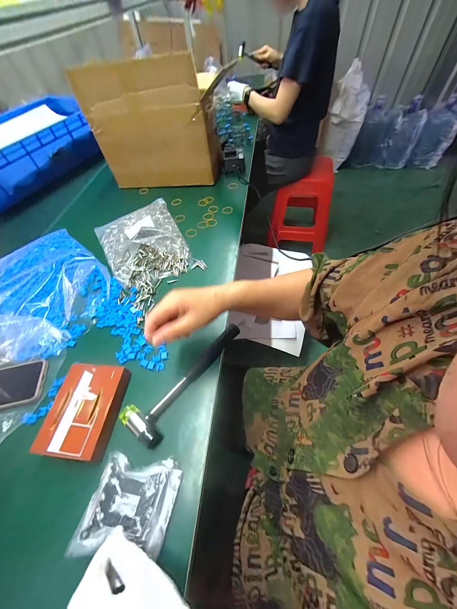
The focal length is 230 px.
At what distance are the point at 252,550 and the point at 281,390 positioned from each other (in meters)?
0.274

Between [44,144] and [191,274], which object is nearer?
[191,274]

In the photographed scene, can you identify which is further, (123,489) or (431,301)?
(123,489)

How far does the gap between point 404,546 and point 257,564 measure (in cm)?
36.2

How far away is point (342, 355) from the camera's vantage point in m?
0.278

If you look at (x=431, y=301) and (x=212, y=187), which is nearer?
(x=431, y=301)

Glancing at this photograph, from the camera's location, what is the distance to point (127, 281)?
55.9cm

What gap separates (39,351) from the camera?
0.473 metres

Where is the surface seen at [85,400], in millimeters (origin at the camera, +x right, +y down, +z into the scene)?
(-236, 158, 384)

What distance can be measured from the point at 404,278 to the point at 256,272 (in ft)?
3.026

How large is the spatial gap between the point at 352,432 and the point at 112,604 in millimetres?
293

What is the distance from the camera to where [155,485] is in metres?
0.318

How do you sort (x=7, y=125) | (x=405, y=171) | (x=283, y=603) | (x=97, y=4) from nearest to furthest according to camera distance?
(x=283, y=603) → (x=97, y=4) → (x=7, y=125) → (x=405, y=171)

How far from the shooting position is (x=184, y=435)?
365 millimetres

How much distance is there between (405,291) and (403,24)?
7.928 ft

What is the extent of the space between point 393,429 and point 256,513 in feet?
1.363

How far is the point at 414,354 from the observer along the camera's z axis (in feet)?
0.669

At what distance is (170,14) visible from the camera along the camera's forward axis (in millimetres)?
1401

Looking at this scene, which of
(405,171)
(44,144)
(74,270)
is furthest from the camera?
(405,171)

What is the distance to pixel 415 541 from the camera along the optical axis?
6.51 inches

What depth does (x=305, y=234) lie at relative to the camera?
149.9 cm

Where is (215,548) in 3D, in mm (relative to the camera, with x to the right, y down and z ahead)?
(-28, 532, 508)

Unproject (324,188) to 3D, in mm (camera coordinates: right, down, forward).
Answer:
(532, -643, 1288)
